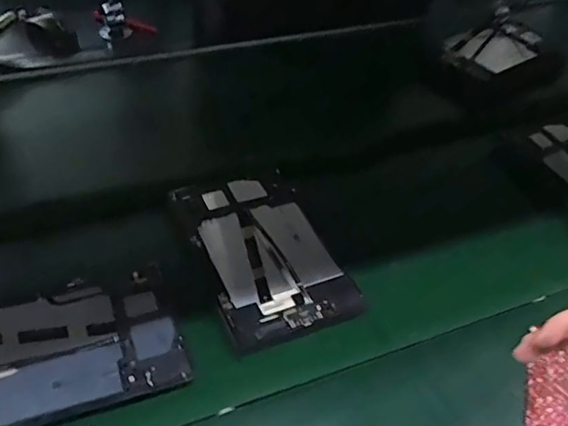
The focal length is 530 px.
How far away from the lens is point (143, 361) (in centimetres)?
49.7

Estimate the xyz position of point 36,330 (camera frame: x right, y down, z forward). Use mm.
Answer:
(-247, 118, 517)

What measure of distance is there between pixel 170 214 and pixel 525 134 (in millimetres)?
558

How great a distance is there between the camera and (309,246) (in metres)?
0.623

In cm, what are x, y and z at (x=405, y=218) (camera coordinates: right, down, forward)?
(23.7, 1.3, 106.4)

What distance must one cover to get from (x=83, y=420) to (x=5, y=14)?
0.755 metres

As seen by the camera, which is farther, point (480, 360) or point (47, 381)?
point (480, 360)

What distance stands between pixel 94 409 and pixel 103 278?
5.66 inches

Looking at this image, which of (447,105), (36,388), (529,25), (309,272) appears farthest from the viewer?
(529,25)

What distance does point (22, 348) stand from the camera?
1.646ft

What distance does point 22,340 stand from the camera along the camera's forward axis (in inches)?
19.97

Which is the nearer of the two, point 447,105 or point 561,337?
point 561,337

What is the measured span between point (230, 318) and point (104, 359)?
0.129 metres

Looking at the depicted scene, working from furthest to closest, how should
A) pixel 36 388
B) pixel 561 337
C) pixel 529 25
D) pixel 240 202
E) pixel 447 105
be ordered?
pixel 529 25, pixel 447 105, pixel 240 202, pixel 36 388, pixel 561 337

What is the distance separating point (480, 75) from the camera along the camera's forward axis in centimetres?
93.4

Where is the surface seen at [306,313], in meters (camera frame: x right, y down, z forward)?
(0.024, 0.106, 0.557)

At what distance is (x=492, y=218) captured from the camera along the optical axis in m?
0.913

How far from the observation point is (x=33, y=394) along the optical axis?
0.470m

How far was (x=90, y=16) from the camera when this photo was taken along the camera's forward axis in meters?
0.929

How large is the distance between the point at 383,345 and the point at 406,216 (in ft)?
1.778

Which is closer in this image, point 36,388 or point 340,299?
point 36,388

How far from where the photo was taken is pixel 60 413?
461 mm

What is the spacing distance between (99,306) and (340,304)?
25.3 centimetres
